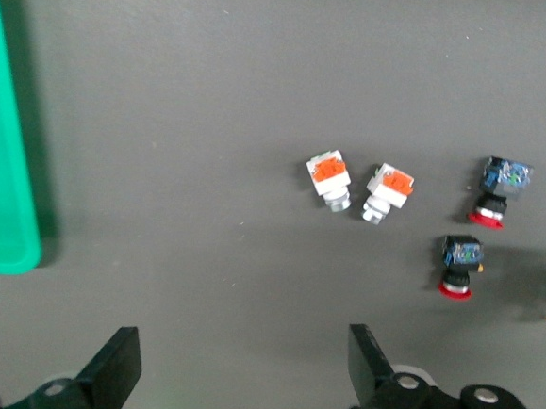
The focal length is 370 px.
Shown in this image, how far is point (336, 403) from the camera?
1.819 ft

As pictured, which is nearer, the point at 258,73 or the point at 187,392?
the point at 258,73

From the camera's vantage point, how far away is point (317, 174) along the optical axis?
388mm

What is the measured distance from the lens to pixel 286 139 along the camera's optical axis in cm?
40.2

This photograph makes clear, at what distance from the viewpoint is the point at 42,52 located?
360 millimetres

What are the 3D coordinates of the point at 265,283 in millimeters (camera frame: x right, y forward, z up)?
(-10, 468, -101)

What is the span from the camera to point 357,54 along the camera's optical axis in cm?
37.4

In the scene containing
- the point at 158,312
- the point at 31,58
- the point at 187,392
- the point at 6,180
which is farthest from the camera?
the point at 187,392

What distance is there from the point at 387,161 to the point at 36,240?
0.403 metres

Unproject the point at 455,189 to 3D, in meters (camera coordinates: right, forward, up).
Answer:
(0.216, 0.432, 0.017)

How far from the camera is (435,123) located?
1.321ft

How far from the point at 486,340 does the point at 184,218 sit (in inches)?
17.99

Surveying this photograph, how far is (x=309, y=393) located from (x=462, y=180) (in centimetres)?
37.3

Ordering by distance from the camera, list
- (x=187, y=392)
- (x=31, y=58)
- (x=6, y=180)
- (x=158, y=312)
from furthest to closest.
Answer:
1. (x=187, y=392)
2. (x=158, y=312)
3. (x=6, y=180)
4. (x=31, y=58)

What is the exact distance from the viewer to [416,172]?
422 mm

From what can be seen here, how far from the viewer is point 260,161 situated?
1.345ft

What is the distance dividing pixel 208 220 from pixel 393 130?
23.3 centimetres

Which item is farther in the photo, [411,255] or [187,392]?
[187,392]

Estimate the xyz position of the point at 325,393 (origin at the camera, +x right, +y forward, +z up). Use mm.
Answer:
(80, 545, -286)

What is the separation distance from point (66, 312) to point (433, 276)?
48.4 centimetres

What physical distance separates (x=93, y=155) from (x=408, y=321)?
452 millimetres

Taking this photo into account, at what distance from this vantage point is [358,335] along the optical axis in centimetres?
13.8

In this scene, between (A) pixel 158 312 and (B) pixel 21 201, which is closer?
(B) pixel 21 201
